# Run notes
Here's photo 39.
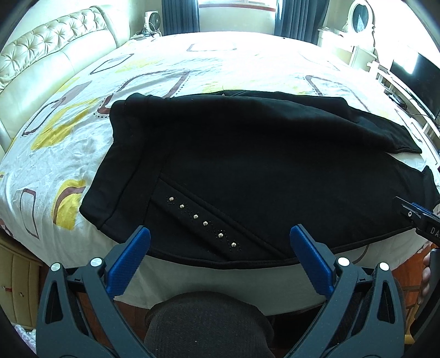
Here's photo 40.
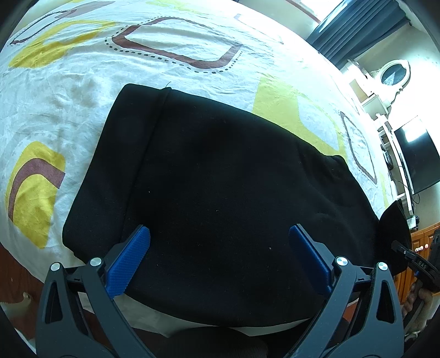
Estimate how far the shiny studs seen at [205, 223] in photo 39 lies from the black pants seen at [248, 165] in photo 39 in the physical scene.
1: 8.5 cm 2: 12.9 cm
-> 1
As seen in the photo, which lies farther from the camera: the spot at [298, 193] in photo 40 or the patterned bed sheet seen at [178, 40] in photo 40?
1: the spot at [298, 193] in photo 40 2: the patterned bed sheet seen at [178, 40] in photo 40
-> 2
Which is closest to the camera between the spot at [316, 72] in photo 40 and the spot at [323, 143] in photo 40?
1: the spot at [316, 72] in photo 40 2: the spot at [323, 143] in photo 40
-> 2
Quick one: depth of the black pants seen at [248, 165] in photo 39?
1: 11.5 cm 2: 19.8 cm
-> 2
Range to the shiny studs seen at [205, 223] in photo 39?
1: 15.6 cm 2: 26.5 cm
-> 1
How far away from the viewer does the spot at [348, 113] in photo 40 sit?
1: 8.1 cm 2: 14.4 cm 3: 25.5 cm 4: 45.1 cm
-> 4
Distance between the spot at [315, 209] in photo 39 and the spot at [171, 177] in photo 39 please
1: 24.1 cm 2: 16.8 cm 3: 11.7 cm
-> 2
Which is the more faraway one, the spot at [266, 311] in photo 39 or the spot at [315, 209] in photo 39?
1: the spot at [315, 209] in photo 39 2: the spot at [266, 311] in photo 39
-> 1
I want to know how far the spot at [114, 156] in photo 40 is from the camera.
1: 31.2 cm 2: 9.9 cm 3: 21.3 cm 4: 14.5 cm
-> 2
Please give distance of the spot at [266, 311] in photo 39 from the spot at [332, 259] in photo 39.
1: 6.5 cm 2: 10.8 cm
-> 2
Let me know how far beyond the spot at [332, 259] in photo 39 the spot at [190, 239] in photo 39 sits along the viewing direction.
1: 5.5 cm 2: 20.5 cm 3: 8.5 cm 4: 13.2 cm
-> 3
